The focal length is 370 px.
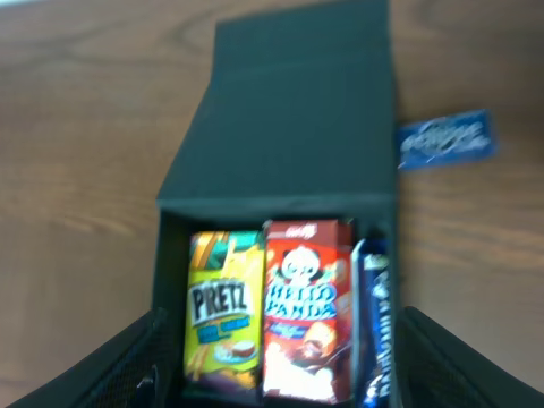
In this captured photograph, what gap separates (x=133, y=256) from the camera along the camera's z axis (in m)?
0.418

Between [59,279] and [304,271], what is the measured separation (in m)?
0.321

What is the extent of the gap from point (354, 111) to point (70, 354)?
1.332 ft

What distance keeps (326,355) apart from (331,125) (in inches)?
7.50

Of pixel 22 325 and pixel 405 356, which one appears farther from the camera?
pixel 22 325

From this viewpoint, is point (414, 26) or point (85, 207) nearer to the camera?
point (414, 26)

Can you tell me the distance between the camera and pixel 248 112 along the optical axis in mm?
366

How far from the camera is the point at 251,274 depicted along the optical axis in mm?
333

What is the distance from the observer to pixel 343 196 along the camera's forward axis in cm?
27.3

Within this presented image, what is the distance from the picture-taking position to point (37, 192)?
1.598 feet

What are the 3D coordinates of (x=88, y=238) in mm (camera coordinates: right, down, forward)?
(-219, 41, 444)

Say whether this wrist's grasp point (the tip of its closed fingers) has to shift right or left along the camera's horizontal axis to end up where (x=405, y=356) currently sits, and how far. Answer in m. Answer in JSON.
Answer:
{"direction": "right", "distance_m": 0.030}

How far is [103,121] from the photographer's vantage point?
473 millimetres

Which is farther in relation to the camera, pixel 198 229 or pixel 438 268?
pixel 198 229

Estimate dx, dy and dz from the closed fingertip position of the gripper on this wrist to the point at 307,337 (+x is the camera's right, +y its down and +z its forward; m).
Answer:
(0.027, 0.071, 0.195)

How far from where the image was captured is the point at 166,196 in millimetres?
323

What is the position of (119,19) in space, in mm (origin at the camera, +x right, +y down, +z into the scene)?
(-208, -252, 502)

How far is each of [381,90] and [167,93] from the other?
25.7 centimetres

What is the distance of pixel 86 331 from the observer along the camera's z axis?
420 mm

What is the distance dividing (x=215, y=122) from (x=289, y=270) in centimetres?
16.6

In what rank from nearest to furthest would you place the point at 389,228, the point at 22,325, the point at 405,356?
the point at 405,356 < the point at 389,228 < the point at 22,325

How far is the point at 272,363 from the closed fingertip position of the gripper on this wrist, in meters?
0.220

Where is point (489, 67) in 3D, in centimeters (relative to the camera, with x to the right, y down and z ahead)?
(20.0, -12.6, 33.1)

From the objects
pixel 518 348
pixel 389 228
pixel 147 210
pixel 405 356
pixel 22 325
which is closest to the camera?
pixel 405 356

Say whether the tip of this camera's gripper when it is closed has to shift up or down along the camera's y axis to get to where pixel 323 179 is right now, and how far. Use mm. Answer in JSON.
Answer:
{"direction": "up", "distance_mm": 53}

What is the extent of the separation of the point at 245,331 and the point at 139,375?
0.255 meters

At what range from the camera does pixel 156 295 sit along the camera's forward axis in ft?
1.073
